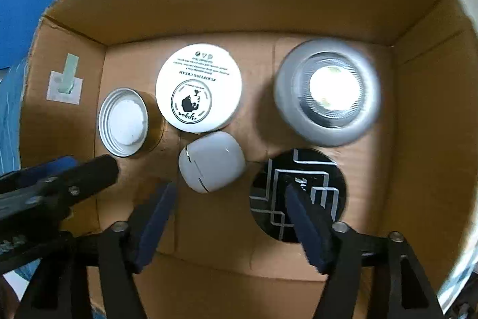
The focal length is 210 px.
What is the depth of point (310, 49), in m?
0.112
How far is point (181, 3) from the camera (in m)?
0.137
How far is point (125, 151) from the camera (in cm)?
17.5
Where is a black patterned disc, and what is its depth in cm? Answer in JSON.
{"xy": [279, 182], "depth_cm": 14.3}
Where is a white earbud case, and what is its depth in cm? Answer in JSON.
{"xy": [212, 163], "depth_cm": 16.5}
